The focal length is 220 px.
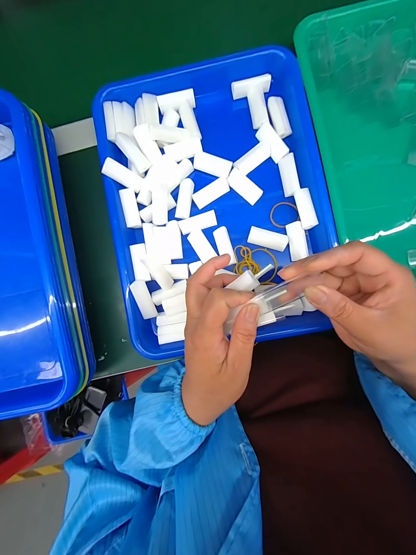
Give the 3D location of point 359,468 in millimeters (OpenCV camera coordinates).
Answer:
(122, 153, 175)

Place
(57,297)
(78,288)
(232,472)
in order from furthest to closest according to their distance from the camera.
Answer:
(78,288) > (57,297) > (232,472)

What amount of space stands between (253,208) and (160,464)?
0.926 ft

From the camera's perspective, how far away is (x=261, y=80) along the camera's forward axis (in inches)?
10.30

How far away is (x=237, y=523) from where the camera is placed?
14.8 cm

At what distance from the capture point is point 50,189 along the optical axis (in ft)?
0.790

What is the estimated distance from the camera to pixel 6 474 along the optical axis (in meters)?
0.765

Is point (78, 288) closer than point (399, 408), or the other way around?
point (399, 408)

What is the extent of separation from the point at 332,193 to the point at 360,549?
0.295m

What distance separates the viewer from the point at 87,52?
43.43 inches

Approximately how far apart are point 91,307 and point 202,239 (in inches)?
6.63

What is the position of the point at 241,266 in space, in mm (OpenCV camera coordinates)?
(41, -14, 264)

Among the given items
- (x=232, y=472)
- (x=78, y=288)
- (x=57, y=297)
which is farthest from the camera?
(x=78, y=288)

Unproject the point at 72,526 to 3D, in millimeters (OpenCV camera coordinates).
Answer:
(-134, 245, 214)

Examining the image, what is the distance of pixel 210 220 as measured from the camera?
26.8 cm

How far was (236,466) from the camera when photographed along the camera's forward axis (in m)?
0.187

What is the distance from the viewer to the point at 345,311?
16.1 centimetres

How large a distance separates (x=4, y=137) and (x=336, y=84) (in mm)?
381

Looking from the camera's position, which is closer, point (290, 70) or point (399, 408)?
point (399, 408)

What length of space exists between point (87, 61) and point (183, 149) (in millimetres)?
1431

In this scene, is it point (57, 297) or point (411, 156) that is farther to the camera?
point (411, 156)

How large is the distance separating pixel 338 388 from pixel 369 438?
0.050m

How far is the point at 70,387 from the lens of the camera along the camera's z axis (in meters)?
0.220
